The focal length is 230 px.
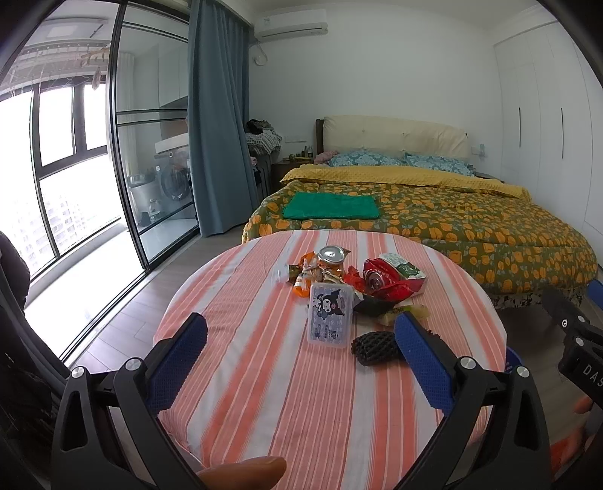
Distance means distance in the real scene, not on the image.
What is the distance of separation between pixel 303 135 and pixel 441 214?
2.130 m

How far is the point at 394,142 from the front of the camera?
2072mm

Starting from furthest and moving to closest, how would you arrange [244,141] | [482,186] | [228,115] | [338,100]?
[338,100], [244,141], [228,115], [482,186]

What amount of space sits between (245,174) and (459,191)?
1.789 m

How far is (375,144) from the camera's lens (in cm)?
212.5

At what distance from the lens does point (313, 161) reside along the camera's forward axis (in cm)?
239.5

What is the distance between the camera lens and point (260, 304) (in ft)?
1.371

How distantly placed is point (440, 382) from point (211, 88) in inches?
84.46

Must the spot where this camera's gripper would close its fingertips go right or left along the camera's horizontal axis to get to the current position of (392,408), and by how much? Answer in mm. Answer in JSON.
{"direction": "right", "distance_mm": 112}

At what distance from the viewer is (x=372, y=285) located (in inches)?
16.45

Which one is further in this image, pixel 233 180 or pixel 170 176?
pixel 170 176

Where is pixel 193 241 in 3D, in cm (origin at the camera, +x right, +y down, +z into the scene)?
(-96.0, -9.8, 189.4)

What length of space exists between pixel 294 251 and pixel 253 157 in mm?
1938

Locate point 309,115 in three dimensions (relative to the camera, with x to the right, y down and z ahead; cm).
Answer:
(9.3, -157.4, 231.3)

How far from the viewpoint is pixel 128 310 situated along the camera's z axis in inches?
42.42

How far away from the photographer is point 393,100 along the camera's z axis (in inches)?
78.99

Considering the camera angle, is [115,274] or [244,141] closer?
[115,274]

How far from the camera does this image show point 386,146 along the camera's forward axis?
210.5 centimetres

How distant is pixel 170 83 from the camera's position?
1978mm

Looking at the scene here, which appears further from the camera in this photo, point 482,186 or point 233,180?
point 233,180

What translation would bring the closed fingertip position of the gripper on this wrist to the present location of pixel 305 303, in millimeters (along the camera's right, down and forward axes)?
(8, 59, 285)

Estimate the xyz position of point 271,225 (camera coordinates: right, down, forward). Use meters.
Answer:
(-0.101, -0.091, 0.765)

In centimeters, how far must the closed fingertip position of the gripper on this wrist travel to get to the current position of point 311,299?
19.4

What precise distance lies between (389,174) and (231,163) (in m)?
1.322

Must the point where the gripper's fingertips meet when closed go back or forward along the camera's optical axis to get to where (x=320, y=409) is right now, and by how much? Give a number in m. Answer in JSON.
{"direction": "forward", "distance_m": 0.102}

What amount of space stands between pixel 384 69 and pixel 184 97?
7.702 feet

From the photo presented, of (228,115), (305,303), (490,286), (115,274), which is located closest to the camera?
(305,303)
